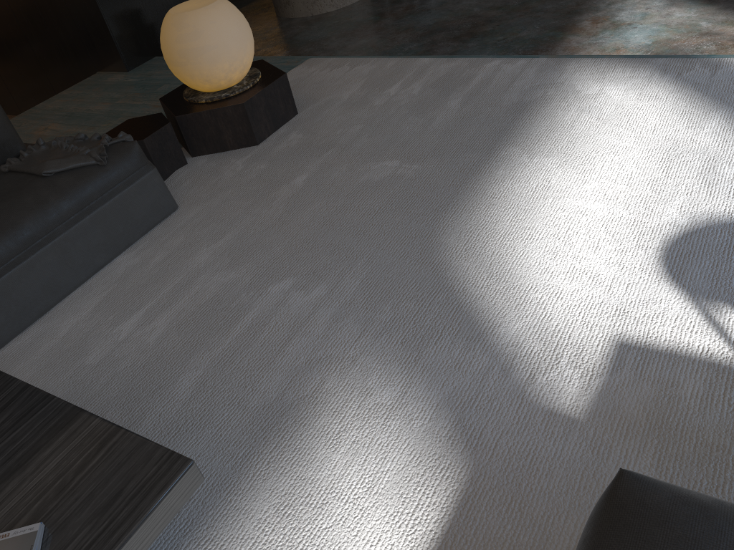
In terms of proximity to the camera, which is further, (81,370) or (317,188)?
(317,188)

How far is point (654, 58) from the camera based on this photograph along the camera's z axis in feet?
10.1

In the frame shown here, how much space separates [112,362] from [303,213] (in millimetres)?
938

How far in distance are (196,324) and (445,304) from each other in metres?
0.85

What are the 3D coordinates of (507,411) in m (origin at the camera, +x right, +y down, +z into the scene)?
(0.36, 0.35, 1.61)

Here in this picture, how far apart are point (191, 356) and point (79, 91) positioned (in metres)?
3.46

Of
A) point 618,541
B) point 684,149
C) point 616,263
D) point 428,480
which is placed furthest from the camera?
point 684,149

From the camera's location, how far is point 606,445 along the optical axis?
1.48 meters

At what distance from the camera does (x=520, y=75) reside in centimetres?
325

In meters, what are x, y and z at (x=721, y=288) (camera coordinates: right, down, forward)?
(1.00, 0.04, 1.80)

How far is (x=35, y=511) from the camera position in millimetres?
1273

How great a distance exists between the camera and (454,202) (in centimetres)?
243

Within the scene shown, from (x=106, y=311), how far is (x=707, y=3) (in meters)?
4.73

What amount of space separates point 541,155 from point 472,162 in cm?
28

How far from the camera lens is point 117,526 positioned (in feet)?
3.95

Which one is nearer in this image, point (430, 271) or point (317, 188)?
point (430, 271)

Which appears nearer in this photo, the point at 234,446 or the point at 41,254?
the point at 234,446

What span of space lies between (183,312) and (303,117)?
1.54m

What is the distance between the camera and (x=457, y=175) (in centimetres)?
258

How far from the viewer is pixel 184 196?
2948 millimetres

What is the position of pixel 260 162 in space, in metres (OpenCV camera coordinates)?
(-0.51, -0.54, 3.06)

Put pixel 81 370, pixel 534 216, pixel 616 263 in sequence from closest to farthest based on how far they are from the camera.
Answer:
pixel 616 263, pixel 81 370, pixel 534 216

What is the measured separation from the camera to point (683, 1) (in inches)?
190
